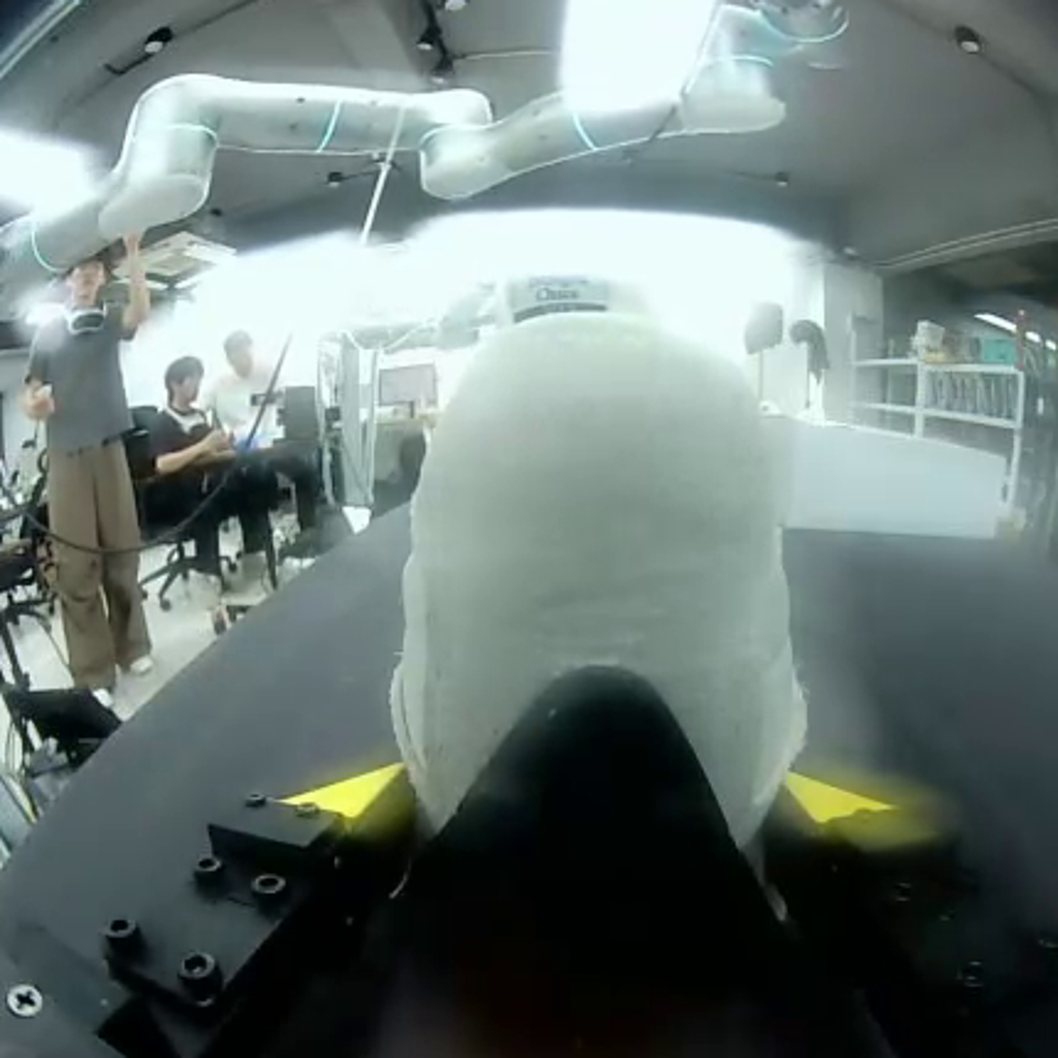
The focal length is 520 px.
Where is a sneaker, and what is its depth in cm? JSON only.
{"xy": [596, 537], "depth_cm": 7.3}
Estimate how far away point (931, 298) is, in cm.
383.0
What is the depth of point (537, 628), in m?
0.075
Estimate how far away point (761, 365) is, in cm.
440.6
